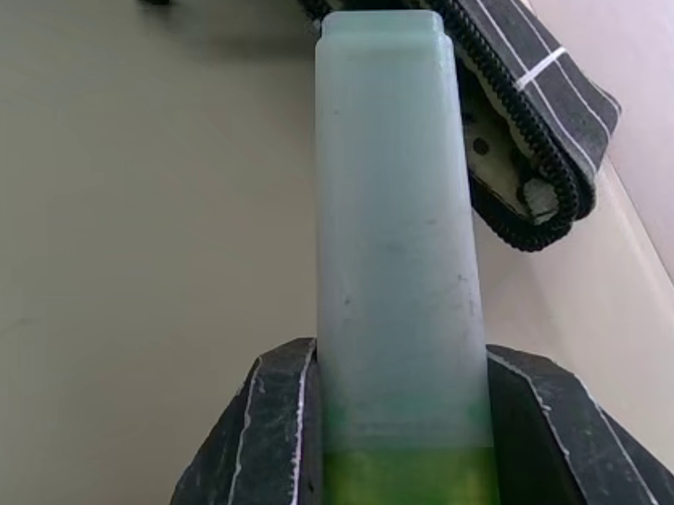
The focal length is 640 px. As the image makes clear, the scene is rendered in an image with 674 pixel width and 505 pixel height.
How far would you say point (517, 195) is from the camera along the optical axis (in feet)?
0.522

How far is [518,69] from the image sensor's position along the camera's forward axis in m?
0.149

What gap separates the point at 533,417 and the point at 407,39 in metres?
0.065

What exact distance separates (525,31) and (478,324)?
10.5 centimetres

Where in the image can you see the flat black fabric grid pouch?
[486,60]

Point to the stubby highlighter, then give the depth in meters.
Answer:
(386, 245), 0.090 meters

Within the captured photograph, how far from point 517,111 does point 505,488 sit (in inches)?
3.77

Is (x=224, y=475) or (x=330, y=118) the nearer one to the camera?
(x=224, y=475)

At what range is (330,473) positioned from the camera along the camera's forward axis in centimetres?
7.8

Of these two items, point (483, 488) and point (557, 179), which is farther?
point (557, 179)

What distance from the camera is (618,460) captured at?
0.062m

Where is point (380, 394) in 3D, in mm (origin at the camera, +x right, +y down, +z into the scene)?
(6, 18, 81)

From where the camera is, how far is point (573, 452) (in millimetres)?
64

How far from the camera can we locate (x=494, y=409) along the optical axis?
8.2cm

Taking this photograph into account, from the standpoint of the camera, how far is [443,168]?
0.318ft

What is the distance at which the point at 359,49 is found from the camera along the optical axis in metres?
0.105

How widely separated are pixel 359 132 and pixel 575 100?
87 millimetres

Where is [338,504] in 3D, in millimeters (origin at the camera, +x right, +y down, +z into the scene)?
(0, 31, 76)

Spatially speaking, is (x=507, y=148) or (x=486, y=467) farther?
(x=507, y=148)
